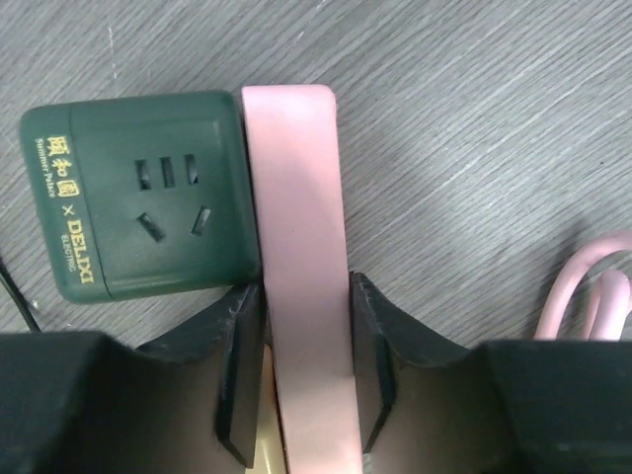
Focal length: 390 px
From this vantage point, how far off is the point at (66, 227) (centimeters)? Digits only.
9.9
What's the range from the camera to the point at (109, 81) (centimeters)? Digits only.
15.8
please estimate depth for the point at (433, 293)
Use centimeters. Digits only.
16.3
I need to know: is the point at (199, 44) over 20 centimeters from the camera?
no
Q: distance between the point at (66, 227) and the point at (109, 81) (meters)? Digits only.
0.088
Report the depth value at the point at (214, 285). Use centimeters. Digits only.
11.3
